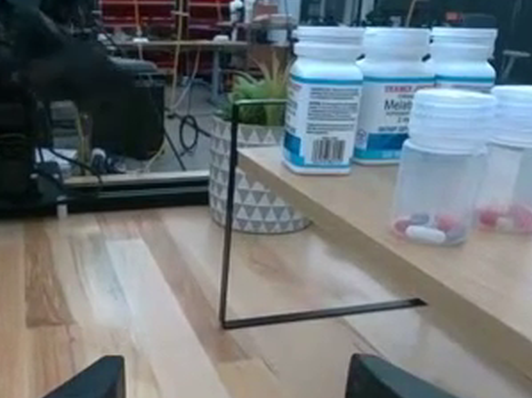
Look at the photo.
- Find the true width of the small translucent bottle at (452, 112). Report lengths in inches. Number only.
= 1.3
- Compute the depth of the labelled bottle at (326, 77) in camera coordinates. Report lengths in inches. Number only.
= 13.2
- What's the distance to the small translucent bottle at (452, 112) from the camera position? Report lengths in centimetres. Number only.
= 23.2
